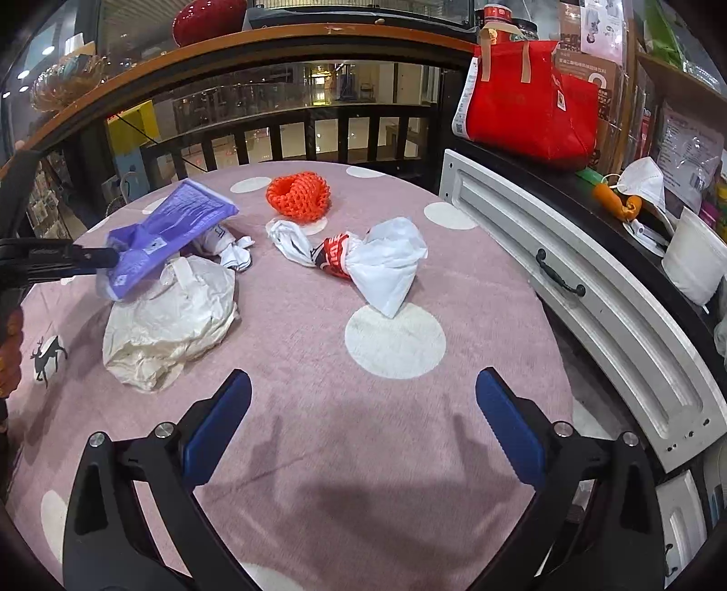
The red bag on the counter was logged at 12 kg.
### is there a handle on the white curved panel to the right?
Yes, there's a dark handle on it.

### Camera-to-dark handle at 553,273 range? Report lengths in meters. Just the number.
0.351

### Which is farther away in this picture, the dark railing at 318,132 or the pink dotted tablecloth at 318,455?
dark railing

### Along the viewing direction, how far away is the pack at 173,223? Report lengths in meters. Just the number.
0.230

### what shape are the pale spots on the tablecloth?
They're round.

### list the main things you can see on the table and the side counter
There's a purple packet, crumpled white plastic, a red-orange netted item, a white bag with a red printed band, a red bag and a white container.

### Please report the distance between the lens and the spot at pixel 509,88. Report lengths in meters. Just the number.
0.372

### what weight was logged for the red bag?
It was logged at 12 kg.

